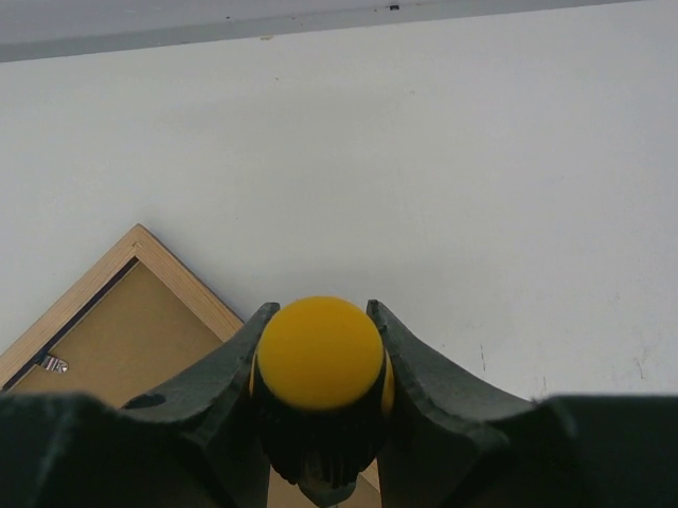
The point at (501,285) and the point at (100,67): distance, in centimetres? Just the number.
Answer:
32.5
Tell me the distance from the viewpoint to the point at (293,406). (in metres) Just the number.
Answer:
0.086
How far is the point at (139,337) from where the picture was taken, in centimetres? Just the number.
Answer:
26.4
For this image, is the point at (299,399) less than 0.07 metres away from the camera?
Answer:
no
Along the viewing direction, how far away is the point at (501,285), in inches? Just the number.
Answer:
11.0
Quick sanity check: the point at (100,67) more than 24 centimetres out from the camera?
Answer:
yes
